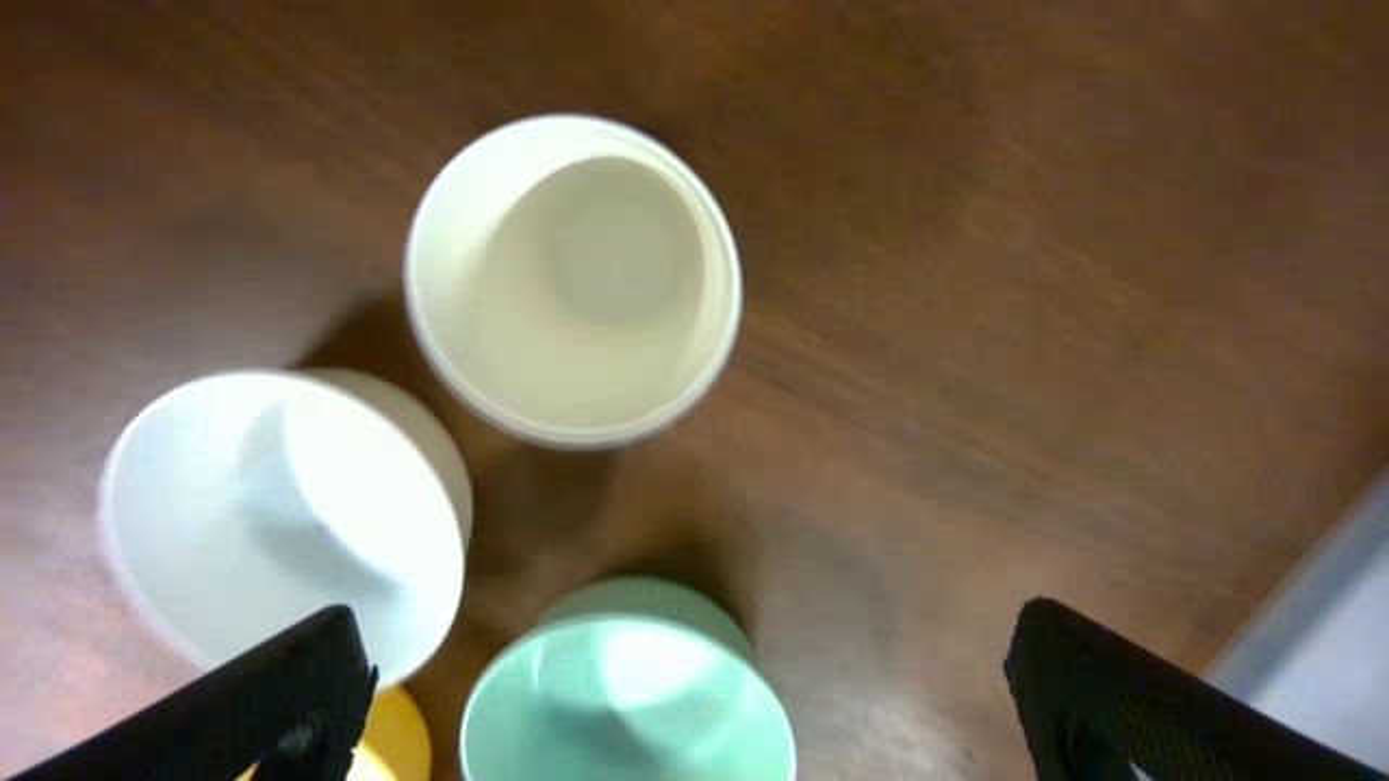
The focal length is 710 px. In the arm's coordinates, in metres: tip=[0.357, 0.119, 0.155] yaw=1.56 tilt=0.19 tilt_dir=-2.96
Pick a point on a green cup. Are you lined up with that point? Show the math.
Green cup: pixel (623, 695)
Spot straight below the gripper: (711, 372)
Gap right in the image ≈ -0.035 m
Gap up in the image ≈ -0.143 m
Image right, in the arm's axes = (cos(yaw), sin(yaw)) = (cos(1.56), sin(1.56)) = (0.011, 1.000)
Image up, in the arm's axes = (-sin(yaw), cos(yaw)) = (-1.000, 0.011)
Move = gap right · image right + gap up · image up = -0.035 · (0.011, 1.000) + (-0.143) · (-1.000, 0.011) = (0.143, -0.037) m
Target = tip + move = (0.357, 0.119) + (0.143, -0.037) = (0.500, 0.082) m
Length of the move = √(0.143² + (-0.037)²) = 0.148 m
Lined up (within 0.02 m)? 0.148 ≥ 0.02, so no
